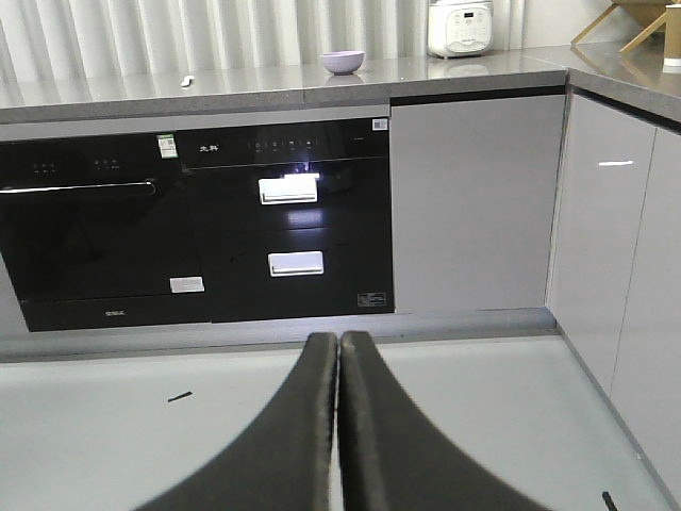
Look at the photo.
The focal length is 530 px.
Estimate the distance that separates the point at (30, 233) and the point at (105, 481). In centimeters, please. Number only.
74
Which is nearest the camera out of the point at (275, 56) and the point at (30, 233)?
point at (30, 233)
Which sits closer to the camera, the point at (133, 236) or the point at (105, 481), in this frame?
point at (105, 481)
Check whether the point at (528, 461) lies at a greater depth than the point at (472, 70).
no
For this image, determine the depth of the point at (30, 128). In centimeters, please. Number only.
143
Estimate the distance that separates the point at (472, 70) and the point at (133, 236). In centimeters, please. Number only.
108
